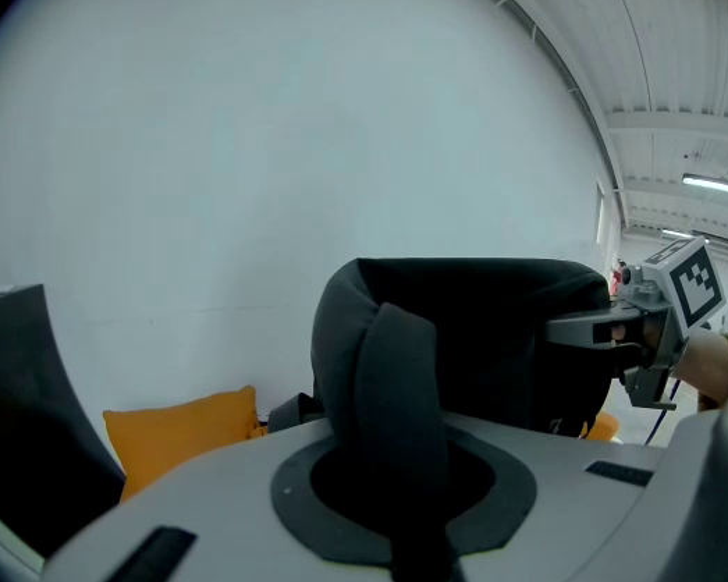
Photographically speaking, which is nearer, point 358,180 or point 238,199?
point 238,199

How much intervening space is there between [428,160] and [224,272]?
23.33 inches

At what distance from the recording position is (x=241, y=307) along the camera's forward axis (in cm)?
43.9

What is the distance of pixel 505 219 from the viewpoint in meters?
0.726

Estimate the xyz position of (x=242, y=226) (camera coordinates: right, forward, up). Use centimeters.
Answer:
(-25.3, 40.9, 13.5)

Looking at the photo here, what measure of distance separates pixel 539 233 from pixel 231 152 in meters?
1.284

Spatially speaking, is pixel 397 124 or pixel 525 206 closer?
pixel 397 124

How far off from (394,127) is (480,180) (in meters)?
0.365

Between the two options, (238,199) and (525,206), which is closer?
(238,199)

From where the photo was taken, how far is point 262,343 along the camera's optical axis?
18.55 inches

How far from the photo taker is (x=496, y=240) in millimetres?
724

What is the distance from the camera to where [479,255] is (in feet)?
2.294

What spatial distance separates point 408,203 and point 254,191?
37.9 cm

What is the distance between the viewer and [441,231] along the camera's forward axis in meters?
0.609

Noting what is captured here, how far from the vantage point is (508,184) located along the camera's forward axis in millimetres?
696

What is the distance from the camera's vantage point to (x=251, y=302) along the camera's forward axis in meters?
0.446

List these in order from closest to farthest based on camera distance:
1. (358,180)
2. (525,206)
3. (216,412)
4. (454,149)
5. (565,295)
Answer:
(565,295)
(216,412)
(358,180)
(454,149)
(525,206)

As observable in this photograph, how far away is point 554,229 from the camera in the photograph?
0.946m

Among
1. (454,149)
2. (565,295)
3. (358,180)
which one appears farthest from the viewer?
(454,149)

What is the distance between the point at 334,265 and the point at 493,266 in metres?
0.408

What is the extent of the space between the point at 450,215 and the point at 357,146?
34.3 centimetres

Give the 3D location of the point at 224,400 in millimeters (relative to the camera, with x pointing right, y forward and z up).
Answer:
(-315, 396, -235)

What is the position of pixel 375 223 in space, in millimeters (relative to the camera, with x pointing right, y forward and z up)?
(26, 524, 172)
